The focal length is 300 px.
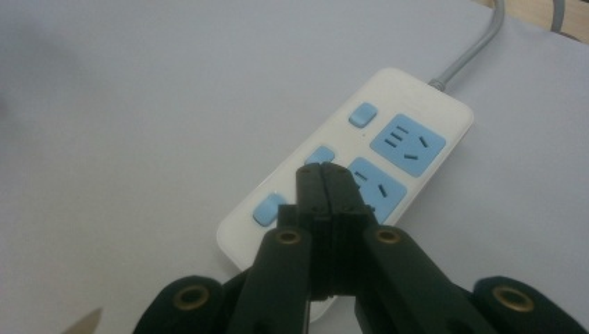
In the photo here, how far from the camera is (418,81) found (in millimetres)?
207

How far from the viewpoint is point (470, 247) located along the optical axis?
0.593ft

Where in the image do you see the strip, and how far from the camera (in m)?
[409,105], 0.196 m

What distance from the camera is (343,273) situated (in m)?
0.081

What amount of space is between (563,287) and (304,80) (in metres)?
0.216

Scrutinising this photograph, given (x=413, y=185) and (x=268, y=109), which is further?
(x=268, y=109)

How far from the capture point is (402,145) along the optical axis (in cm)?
18.1

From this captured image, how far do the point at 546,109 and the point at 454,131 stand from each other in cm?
10.4

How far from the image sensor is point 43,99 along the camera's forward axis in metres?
0.256

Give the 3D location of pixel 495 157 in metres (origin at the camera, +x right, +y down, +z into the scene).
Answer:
(0.140, -0.006, 0.209)

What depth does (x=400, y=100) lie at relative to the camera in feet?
0.651

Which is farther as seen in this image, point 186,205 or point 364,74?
point 364,74

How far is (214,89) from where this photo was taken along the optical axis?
25.2 cm

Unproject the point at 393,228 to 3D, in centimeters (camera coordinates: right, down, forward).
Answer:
(2.5, 1.6, 7.6)

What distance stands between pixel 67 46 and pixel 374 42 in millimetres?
290

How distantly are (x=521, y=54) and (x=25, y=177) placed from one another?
1.328 feet

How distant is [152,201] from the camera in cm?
20.5

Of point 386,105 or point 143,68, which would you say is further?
point 143,68
